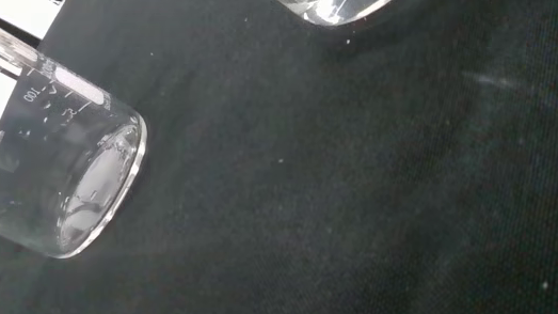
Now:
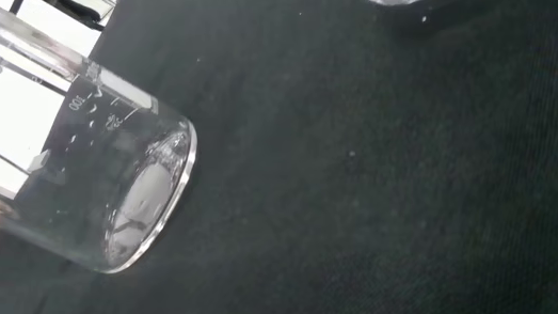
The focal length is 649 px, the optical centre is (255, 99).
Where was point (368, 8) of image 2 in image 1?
[304, 24]
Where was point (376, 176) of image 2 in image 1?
[297, 183]
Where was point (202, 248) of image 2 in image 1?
[146, 238]
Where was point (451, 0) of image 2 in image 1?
[371, 27]
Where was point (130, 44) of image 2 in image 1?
[89, 28]
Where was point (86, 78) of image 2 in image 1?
[41, 73]
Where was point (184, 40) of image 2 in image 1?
[140, 31]
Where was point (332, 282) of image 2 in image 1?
[254, 276]
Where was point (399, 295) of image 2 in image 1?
[306, 290]
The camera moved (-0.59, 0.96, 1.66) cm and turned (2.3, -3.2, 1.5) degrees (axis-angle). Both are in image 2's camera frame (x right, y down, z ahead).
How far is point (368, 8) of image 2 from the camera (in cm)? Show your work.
In image 1: (304, 24)
Lens distortion: small
Without the rotation = (304, 24) rotated by (-2.3, 3.2, -1.5) degrees = (339, 48)
Disparity in y = 48 - 8 = 40 px
Pixels from centre = 48 - 99 = -51 px
Depth = (focal length * move down - pixels from centre * move ahead) / disparity = (649 * 0.96 - (-51) * 1.66) / 40 = (623.04 - (-84.66)) / 40 = 707.7 / 40 = 17.7 cm
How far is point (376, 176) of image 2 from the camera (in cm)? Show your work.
In image 1: (297, 183)
Lens distortion: small
Without the rotation = (297, 183) rotated by (-2.3, 3.2, -1.5) degrees = (336, 209)
Disparity in x = 336 - 376 = -40 px
Pixels from centre = 336 - 255 = 81 px
Depth = (focal length * move right - pixels from centre * move ahead) / disparity = (649 * (-0.59) - 81 * 1.66) / (-40) = (-382.91 - 134.46) / (-40) = -517.37 / (-40) = 12.9 cm
